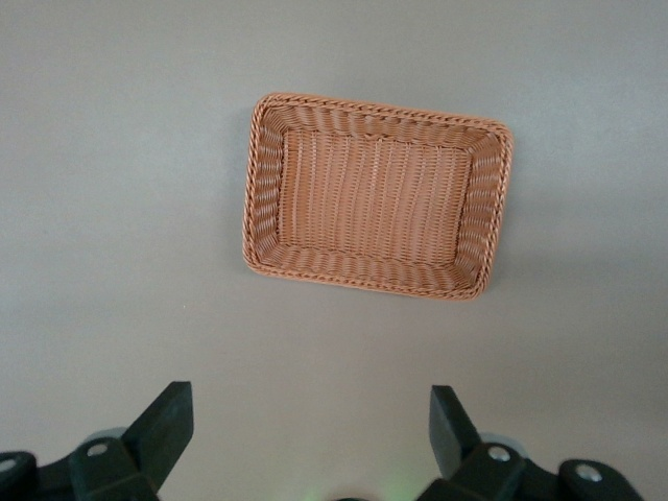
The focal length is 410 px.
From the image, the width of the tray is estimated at 13.4 in.
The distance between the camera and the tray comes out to 23.6 in.
